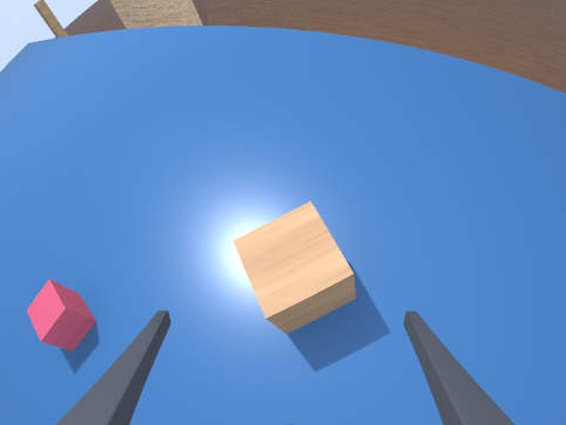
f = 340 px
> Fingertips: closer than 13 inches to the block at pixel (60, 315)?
Yes.
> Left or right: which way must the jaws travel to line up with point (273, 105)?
Left.
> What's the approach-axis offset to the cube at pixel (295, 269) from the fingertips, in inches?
1.9 inches.
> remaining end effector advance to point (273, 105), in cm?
22.8 centimeters.
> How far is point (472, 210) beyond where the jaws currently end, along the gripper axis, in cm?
10.3 centimeters.
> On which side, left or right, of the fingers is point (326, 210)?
Right.
